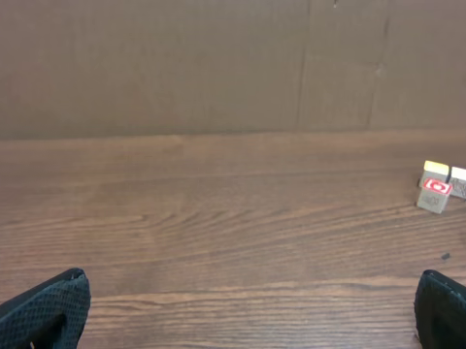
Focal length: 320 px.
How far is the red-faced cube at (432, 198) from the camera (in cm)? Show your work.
True span ≈ 4.0 cm
Edge pixels: (429, 209), (439, 180)
Span in the image = √((439 − 429)² + (209 − 180)²) = 31 px
Distance from the camera = focal length × true span ÷ span in the image = 320 × 4.0 ÷ 31 = 41.3 cm
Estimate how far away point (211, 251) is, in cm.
33.8
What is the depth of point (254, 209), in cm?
40.3
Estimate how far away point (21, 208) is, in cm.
40.0
